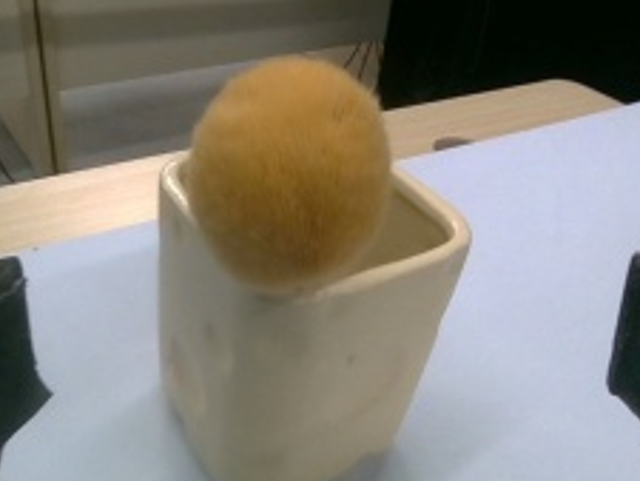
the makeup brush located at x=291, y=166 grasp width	40 mm
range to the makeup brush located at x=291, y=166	105 mm
